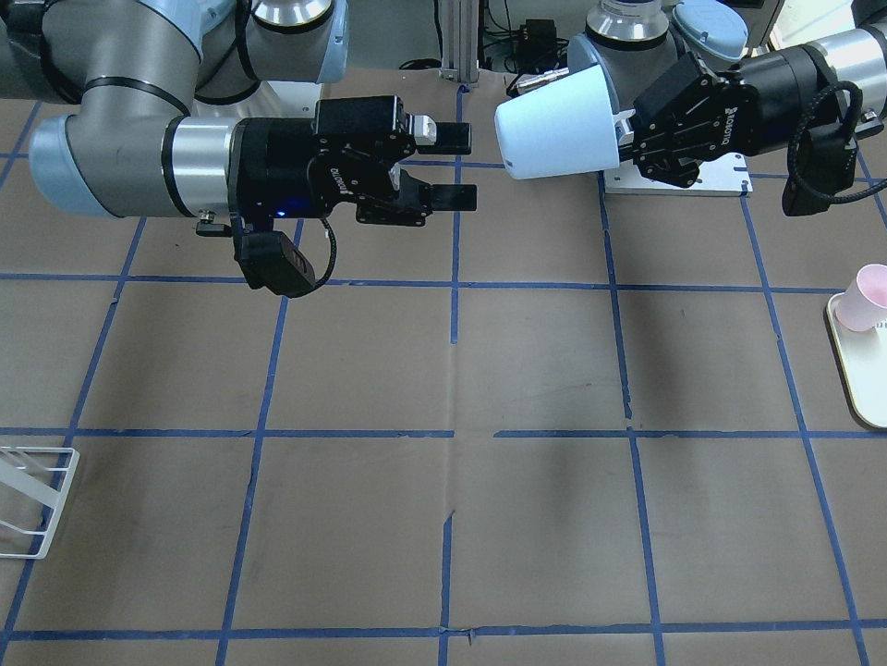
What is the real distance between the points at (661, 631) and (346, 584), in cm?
36.9
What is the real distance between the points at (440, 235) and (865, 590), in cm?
74.7
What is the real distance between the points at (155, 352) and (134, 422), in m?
0.106
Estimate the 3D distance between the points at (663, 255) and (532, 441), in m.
0.382
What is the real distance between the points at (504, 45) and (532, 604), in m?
2.012
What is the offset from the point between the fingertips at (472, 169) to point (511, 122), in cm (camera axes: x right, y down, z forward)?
3.0, -3.0, -2.1
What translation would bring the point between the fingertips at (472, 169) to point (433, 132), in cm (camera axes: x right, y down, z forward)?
-2.4, -1.1, -5.4
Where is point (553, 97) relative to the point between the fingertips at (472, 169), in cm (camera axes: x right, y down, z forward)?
6.1, -4.5, -2.9
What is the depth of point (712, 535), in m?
0.802
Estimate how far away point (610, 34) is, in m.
0.880
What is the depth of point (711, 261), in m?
1.016
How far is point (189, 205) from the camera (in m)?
0.482
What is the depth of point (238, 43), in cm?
91.0
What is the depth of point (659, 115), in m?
0.489
